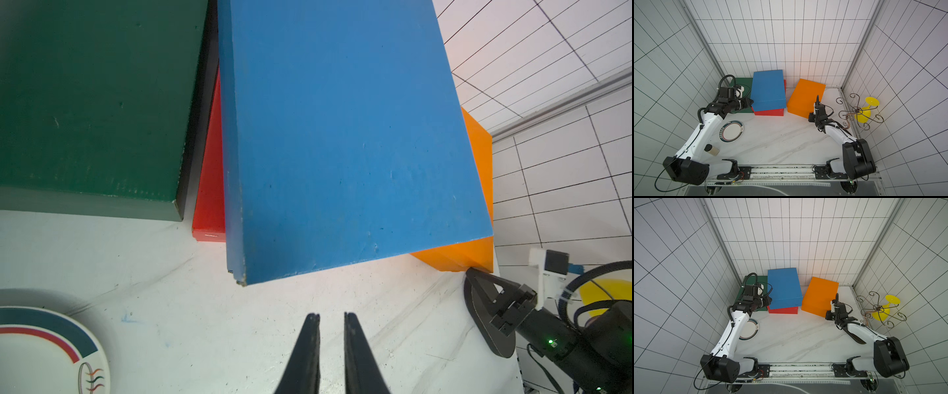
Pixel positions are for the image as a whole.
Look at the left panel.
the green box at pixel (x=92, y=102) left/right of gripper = left
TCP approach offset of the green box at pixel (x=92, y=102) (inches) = 5.5
